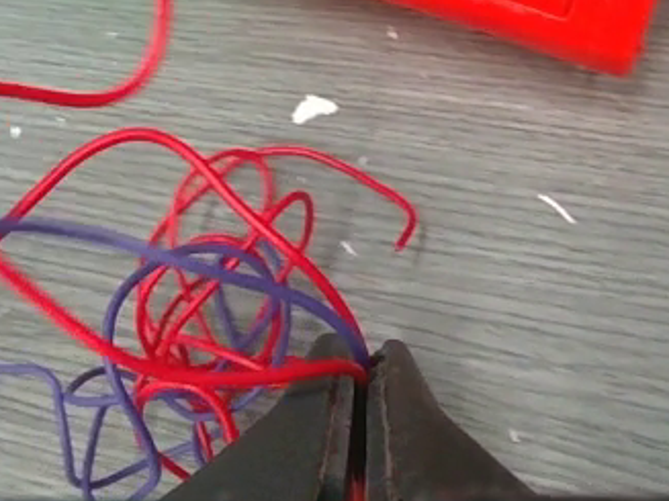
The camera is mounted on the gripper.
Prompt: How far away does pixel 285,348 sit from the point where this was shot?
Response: Approximately 19.8 cm.

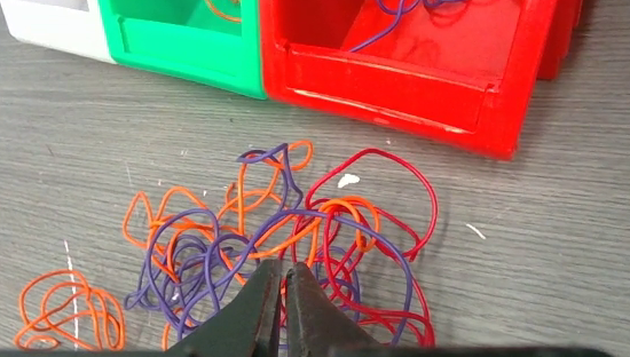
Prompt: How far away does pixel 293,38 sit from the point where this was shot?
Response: Approximately 23.7 cm.

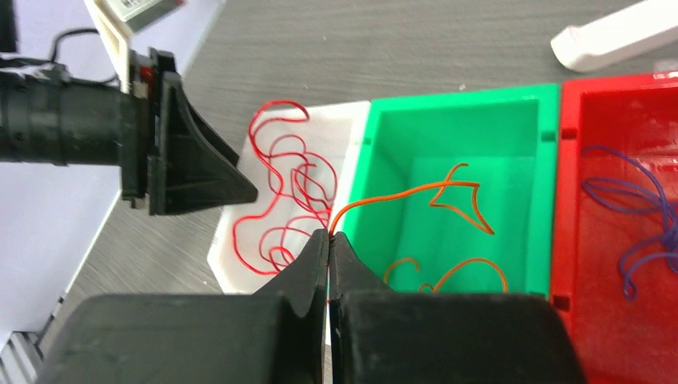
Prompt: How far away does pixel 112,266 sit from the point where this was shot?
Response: Approximately 49.2 cm.

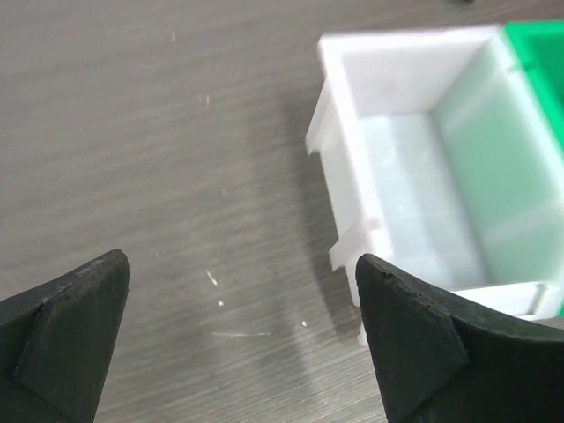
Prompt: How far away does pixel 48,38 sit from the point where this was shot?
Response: Approximately 30.9 cm.

